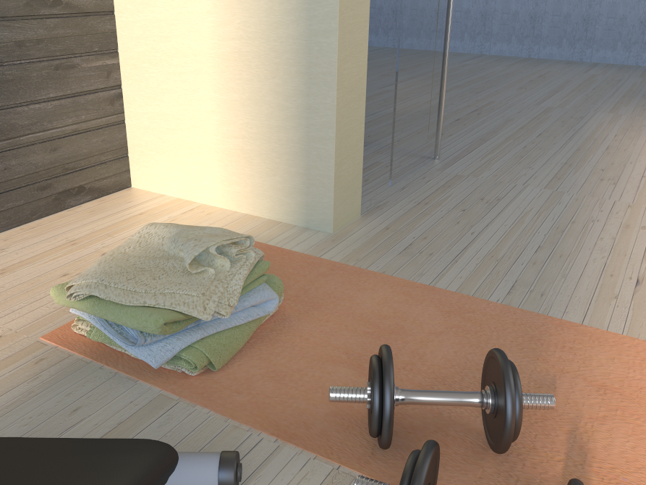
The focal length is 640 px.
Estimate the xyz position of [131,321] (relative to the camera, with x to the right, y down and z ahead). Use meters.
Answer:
(-0.38, 0.16, 1.28)

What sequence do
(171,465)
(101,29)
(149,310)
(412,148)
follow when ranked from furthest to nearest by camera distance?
(412,148)
(101,29)
(149,310)
(171,465)

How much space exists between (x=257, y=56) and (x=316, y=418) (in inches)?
47.2

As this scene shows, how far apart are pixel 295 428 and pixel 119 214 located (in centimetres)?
126

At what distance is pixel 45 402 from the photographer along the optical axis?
1.23 metres

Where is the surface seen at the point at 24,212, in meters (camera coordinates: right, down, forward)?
(-0.96, -0.10, 2.05)

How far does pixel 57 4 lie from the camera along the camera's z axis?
2.00 m

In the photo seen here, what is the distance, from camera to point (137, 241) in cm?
154

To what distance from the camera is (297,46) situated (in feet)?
6.19

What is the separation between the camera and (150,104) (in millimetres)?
2257

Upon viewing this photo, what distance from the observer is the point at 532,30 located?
6452 millimetres

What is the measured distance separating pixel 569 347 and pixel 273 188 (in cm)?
106

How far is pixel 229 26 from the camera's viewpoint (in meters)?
1.98

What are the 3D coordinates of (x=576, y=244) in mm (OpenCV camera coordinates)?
(788, 5, 2005)

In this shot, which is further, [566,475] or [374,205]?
[374,205]

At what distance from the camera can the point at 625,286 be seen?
174 centimetres

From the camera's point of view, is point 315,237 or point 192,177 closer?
point 315,237

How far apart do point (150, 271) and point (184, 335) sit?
0.18 meters

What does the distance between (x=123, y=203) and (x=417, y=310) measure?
1.20 m

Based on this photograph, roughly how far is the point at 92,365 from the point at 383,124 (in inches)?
77.6

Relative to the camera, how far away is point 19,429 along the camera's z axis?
115cm

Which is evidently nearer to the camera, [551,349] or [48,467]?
[48,467]

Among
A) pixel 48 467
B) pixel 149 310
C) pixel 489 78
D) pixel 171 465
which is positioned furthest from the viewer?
pixel 489 78
